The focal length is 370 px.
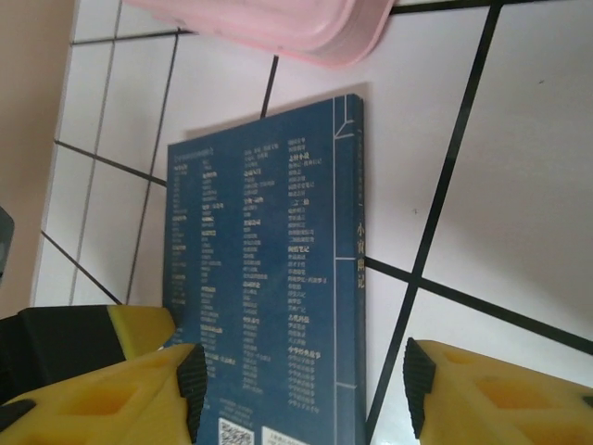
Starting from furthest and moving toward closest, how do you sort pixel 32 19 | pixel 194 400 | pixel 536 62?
pixel 32 19, pixel 536 62, pixel 194 400

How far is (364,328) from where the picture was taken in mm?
147

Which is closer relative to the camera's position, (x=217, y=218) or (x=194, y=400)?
(x=194, y=400)

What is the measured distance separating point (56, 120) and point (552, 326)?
0.455 metres

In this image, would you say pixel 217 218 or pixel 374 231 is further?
pixel 217 218

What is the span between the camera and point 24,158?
393mm

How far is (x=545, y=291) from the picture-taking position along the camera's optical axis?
0.110m

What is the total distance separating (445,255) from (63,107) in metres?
0.404

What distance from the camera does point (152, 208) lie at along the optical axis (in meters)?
0.254

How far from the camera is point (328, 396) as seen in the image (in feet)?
0.483

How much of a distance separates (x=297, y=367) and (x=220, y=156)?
0.113 meters

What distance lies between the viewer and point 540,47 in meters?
0.113

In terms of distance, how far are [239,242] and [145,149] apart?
13.1cm

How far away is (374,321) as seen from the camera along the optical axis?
145 millimetres

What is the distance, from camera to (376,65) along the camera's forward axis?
149 millimetres

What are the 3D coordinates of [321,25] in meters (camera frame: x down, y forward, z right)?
(-0.075, 0.136, 0.010)

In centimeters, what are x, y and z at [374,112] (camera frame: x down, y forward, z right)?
(-4.6, 14.9, 3.2)
